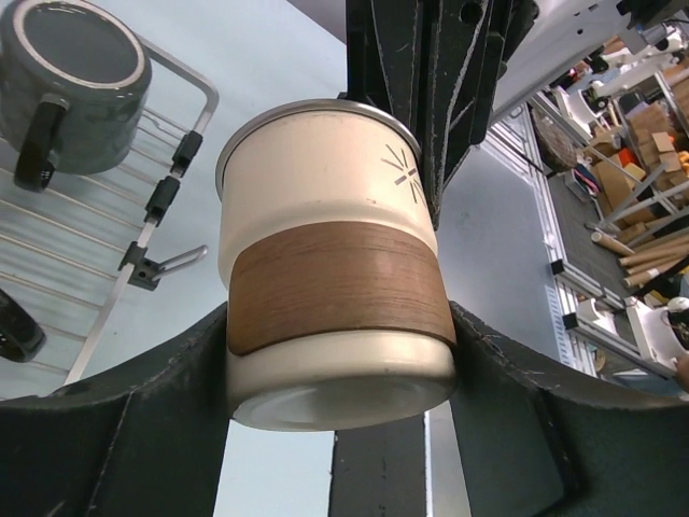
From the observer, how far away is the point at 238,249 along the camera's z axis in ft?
0.388

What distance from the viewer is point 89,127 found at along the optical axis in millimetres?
278

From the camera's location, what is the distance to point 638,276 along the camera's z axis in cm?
381.3

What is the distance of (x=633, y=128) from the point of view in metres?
4.219

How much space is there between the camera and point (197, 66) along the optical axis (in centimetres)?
49.5

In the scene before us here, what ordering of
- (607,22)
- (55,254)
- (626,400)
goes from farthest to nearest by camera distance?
(607,22), (55,254), (626,400)

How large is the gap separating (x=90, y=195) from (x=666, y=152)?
4.803 metres

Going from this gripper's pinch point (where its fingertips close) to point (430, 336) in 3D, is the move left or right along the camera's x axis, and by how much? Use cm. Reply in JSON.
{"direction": "right", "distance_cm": 2.2}

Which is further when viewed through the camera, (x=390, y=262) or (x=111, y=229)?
(x=111, y=229)

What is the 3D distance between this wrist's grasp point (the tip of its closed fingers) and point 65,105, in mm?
231

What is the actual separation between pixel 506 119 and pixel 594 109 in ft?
1.986

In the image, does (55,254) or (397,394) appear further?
(55,254)

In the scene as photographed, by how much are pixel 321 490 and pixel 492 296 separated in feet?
1.410

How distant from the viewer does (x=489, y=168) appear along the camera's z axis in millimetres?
889

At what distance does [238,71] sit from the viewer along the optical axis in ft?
1.755

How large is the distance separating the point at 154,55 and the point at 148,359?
336mm

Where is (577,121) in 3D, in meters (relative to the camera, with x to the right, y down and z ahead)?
(0.763, -0.467, 1.387)

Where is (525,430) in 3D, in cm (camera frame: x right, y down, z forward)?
(3.0, 2.8, 7.0)

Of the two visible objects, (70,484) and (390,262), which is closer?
(70,484)

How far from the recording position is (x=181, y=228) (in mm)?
399

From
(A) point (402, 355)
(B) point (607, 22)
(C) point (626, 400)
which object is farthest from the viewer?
(B) point (607, 22)

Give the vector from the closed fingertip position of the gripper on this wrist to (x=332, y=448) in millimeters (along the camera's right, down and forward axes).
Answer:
(-14, 162, 254)

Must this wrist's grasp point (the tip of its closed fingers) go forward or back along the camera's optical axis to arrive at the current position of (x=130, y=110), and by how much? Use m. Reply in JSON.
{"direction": "forward", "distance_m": 0.142}

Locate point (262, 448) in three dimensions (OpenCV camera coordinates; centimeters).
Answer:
(-7.4, 16.1, 36.1)

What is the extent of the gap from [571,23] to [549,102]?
1053 millimetres

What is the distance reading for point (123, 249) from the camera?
0.354 metres

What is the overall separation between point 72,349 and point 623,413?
1.159ft
